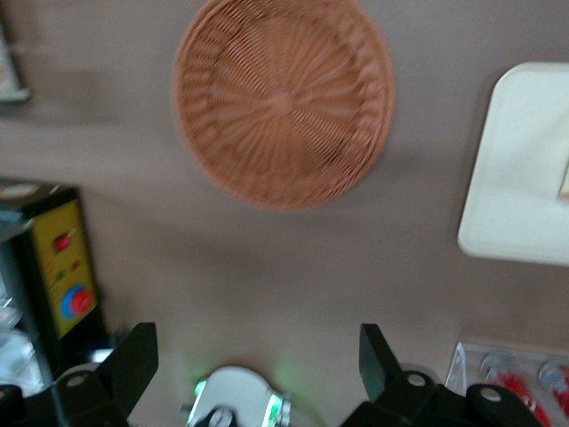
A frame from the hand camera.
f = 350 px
The estimated depth of the tray near column 524, row 170 from the camera is 473 mm.
From the viewpoint of this photo, the point at column 480, row 238 is 518 mm away.
Of the point at column 522, row 77 and the point at column 489, row 326, the one farther from the camera is the point at column 489, row 326.
Of the pair the point at column 163, row 31 and the point at column 362, row 15, the one farther out is the point at column 163, row 31.
From the camera's viewpoint, the closer of the point at column 548, row 116 and the point at column 212, row 209 is the point at column 548, row 116.
The estimated distance from the tray near column 524, row 170 to the point at column 362, row 15 is 304 mm.
The straight-line distance between the point at column 212, row 209 and the point at column 548, row 116 is 502 mm.
The distance separating the point at column 522, row 77 and the point at column 489, row 326 is roughly 388 mm.
